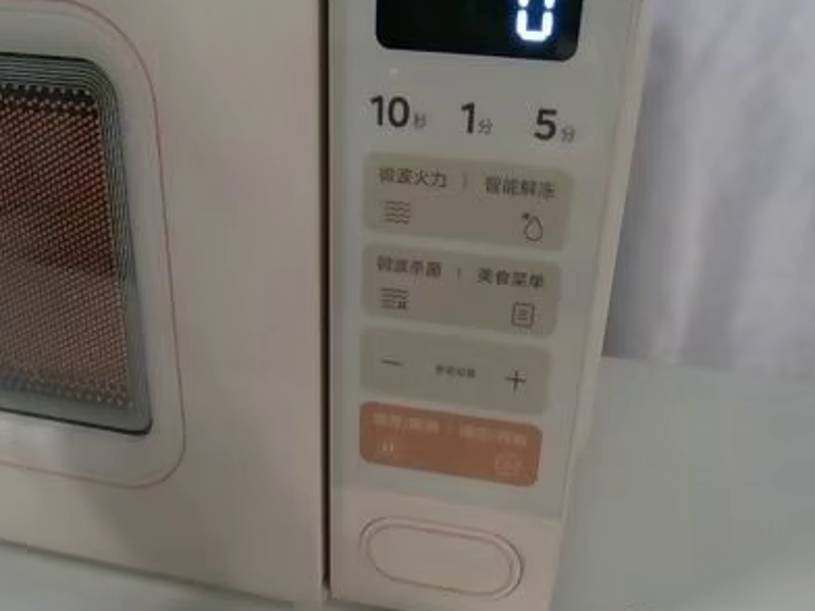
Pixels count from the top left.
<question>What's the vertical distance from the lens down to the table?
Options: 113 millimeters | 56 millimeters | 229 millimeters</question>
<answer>229 millimeters</answer>
